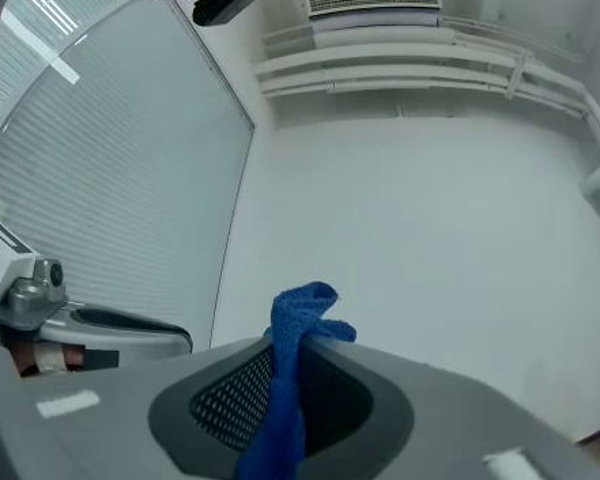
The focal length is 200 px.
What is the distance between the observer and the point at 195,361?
6.6 cm

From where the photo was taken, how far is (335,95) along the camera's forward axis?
180.5 cm

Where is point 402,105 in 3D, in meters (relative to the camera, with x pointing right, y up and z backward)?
(0.948, 1.230, -1.584)

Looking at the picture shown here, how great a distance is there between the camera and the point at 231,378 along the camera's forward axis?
2.58 inches

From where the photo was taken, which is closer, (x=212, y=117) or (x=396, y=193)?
(x=212, y=117)

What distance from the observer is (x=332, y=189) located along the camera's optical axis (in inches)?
55.84

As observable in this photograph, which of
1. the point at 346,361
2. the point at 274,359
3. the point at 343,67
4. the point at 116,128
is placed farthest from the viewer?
the point at 343,67

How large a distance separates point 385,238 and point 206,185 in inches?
42.69

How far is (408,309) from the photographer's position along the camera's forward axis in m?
1.058

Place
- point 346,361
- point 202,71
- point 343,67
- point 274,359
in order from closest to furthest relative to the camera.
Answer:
point 346,361 < point 274,359 < point 202,71 < point 343,67

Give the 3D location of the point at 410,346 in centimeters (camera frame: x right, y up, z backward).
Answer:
(60.7, -58.1, -98.9)

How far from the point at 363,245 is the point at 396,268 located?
0.239 metres

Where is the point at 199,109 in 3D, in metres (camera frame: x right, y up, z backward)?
(-0.529, 0.695, -0.908)

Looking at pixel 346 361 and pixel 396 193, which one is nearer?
pixel 346 361

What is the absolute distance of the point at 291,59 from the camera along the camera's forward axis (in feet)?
4.103

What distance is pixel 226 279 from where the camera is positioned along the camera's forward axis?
3.604 ft

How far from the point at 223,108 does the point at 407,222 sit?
1.369 m

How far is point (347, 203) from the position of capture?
4.454 feet

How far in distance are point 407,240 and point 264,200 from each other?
1.015 meters

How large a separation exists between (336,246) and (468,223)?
0.890 m

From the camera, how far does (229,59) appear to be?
1.081m

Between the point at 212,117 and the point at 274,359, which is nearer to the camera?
the point at 274,359

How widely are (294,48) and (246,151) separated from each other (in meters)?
1.172
